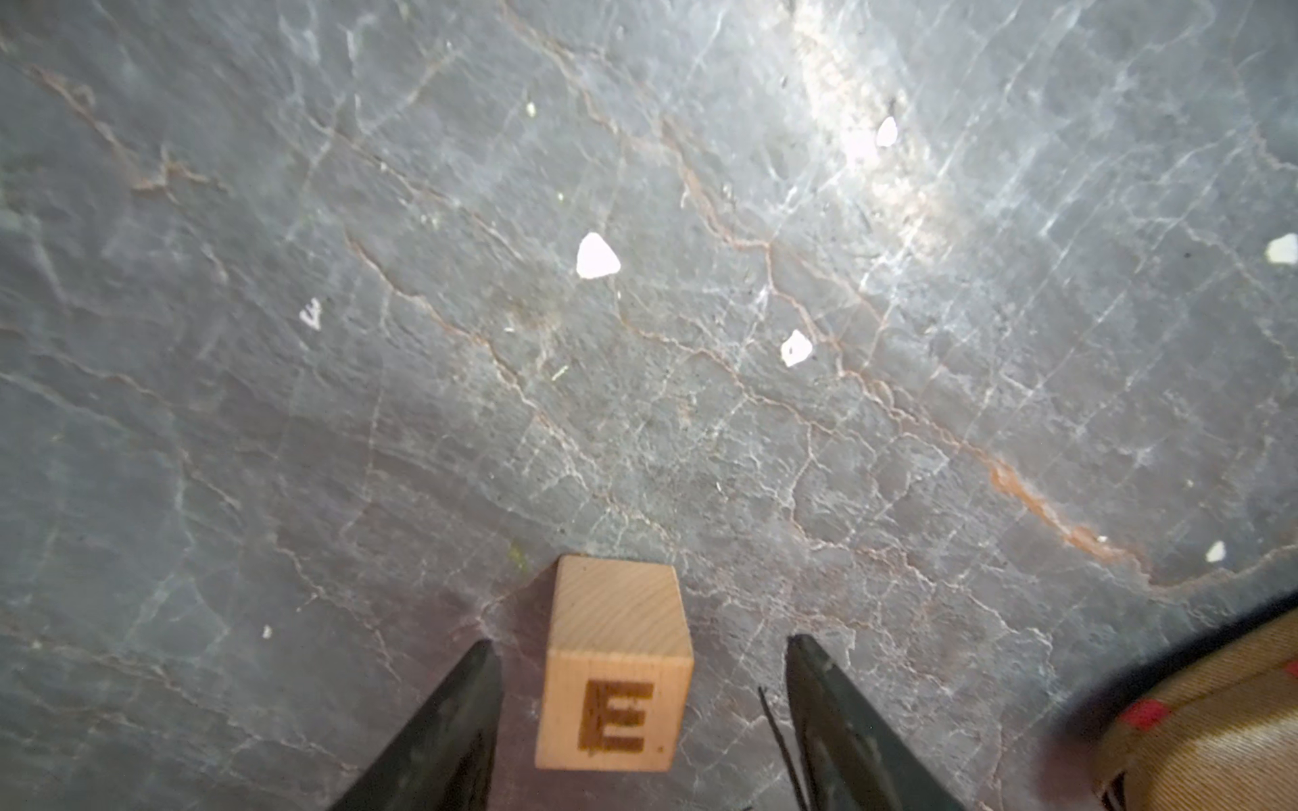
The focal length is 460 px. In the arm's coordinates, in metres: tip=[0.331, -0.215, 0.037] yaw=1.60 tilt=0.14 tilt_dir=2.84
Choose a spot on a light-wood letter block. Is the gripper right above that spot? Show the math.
Light-wood letter block: pixel (619, 654)
Spot straight below the gripper: (644, 660)
Offset right in the picture: about -0.006 m
Offset up in the picture: about 0.003 m
Picture right, in the arm's axes = (cos(yaw), sin(yaw)) = (cos(1.60), sin(1.60)) = (-0.029, 1.000)
Picture up, in the arm's axes = (-sin(yaw), cos(yaw)) = (-1.000, -0.029)
Move = offset right * picture right + offset up * picture up = -0.006 * (-0.029, 1.000) + 0.003 * (-1.000, -0.029) = (-0.003, -0.006) m
Target = tip + move = (0.331, -0.215) + (-0.003, -0.006) = (0.328, -0.221) m
Distance to move = sqrt((-0.003)^2 + (-0.006)^2) = 0.007 m
Lined up (within 0.02 m)? 0.007 < 0.02, so yes
